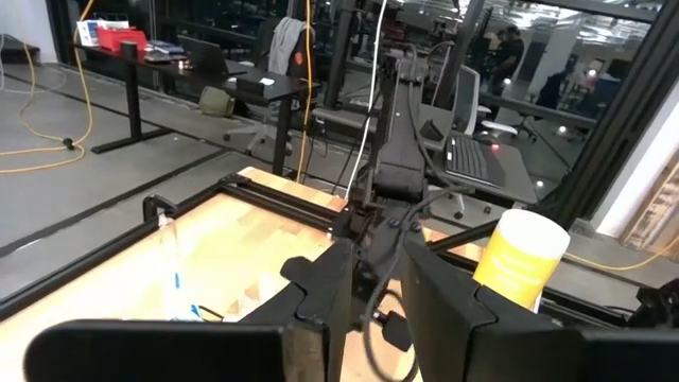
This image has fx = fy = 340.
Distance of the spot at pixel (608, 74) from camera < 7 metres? Yep.
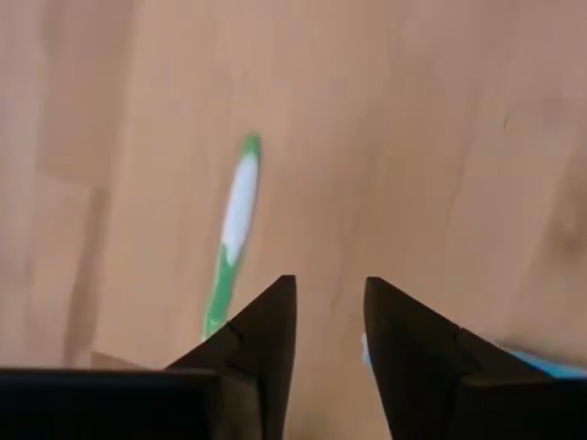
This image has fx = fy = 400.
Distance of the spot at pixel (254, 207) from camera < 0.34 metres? Yep.
